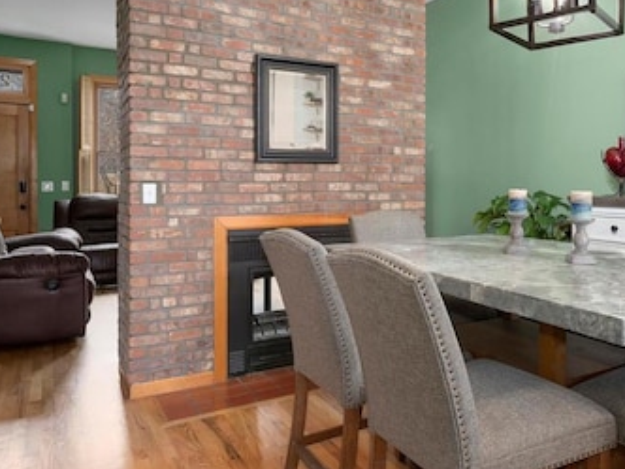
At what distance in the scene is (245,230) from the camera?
11.3 ft

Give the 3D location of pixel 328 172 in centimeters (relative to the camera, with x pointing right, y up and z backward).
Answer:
(12, 41, -364)

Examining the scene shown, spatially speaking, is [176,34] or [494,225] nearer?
[176,34]

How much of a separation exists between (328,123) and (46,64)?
16.9 ft

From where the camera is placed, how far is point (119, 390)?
3373mm

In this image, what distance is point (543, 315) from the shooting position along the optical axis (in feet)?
4.25

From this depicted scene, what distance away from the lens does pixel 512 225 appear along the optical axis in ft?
7.15

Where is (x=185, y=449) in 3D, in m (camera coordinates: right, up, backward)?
(-0.52, -0.91, -2.62)

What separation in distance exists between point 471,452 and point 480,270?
653mm

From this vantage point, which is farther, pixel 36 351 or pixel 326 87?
pixel 36 351

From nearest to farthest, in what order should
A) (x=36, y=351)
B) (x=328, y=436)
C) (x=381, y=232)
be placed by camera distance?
(x=328, y=436) → (x=381, y=232) → (x=36, y=351)

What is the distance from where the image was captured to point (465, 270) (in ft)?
5.69

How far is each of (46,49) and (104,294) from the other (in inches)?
129

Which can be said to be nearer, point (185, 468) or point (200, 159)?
point (185, 468)

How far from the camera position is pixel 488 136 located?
4494mm

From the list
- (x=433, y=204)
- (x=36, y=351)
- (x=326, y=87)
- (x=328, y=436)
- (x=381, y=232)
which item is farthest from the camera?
(x=433, y=204)

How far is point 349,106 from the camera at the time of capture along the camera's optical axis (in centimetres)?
366

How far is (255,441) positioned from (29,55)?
635 cm

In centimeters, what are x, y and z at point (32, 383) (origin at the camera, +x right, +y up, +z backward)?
(-154, -82, -356)

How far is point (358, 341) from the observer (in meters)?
1.51

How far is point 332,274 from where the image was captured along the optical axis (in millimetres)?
1611

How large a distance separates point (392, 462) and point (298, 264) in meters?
1.12

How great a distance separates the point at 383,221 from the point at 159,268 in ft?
4.10
